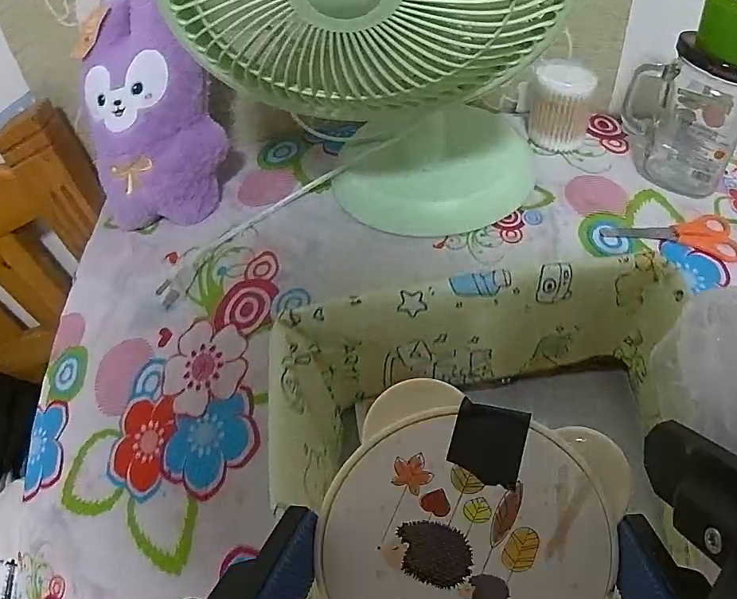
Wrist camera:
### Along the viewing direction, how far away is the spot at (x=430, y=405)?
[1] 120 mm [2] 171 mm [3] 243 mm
[1]

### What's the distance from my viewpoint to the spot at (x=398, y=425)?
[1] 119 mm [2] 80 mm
[1]

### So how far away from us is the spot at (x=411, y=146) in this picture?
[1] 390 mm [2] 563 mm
[1]

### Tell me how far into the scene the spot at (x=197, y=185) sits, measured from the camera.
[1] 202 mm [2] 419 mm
[2]

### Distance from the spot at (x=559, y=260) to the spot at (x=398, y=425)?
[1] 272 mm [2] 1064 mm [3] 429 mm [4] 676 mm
[1]

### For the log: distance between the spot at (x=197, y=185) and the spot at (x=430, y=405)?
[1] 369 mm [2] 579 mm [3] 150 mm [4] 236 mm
[1]

